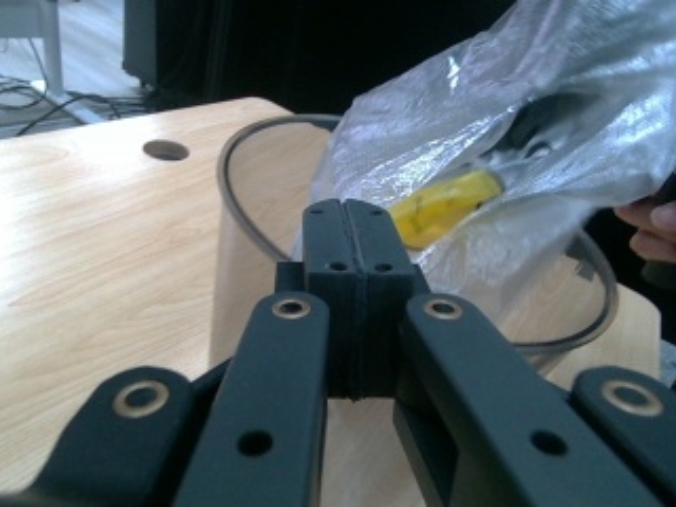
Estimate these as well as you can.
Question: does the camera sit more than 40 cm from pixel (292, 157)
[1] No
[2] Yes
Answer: 1

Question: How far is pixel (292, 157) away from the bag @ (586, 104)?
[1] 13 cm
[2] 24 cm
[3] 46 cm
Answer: 1

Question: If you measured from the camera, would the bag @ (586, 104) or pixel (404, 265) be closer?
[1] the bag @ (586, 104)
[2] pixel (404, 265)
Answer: 2

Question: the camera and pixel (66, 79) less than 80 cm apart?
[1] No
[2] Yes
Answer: 1

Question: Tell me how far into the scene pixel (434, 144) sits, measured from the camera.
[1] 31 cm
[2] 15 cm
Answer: 2

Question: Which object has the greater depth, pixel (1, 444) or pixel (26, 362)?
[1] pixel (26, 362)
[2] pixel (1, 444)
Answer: 1

